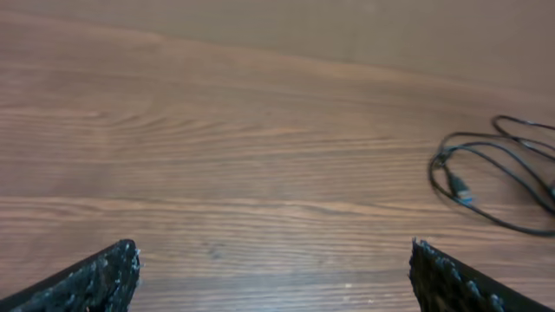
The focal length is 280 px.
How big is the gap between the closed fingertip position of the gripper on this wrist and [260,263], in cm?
13.7

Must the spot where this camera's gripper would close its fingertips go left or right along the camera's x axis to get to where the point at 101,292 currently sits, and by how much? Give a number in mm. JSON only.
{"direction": "left", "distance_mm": 48}

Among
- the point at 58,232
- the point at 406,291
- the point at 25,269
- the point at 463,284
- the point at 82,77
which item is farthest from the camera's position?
the point at 82,77

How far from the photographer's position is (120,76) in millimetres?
375

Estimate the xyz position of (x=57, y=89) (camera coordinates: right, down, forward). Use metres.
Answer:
(-0.259, -0.079, 0.327)

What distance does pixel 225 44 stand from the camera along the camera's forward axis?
526 millimetres

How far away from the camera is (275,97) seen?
41.7 cm

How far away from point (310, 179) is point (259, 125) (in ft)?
0.34

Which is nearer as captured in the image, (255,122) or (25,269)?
(25,269)

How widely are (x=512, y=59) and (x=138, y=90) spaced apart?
783 mm

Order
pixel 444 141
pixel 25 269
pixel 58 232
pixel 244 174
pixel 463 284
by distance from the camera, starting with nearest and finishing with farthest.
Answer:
1. pixel 463 284
2. pixel 25 269
3. pixel 58 232
4. pixel 244 174
5. pixel 444 141

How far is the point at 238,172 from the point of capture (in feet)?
0.95

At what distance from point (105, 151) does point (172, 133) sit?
67mm

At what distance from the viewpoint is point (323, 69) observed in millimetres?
533

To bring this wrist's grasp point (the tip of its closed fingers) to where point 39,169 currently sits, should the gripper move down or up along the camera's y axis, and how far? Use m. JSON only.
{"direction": "up", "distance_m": 0.023}

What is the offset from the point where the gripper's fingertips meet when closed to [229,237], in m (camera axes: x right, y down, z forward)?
(-0.039, 0.033, 0.137)

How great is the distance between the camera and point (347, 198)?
29.3cm

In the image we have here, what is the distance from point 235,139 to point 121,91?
0.16 metres

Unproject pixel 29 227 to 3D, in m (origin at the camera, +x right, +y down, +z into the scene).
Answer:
(-0.182, 0.052, 0.204)

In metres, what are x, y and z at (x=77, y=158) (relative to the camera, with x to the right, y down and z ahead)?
(-0.186, 0.001, 0.259)

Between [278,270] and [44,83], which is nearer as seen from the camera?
[278,270]

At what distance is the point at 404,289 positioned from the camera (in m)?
0.23

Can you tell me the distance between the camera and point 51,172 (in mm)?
243

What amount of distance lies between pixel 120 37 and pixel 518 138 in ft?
2.28

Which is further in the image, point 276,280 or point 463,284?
point 276,280

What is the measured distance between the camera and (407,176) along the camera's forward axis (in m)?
0.34

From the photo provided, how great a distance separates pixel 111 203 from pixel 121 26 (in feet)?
1.28
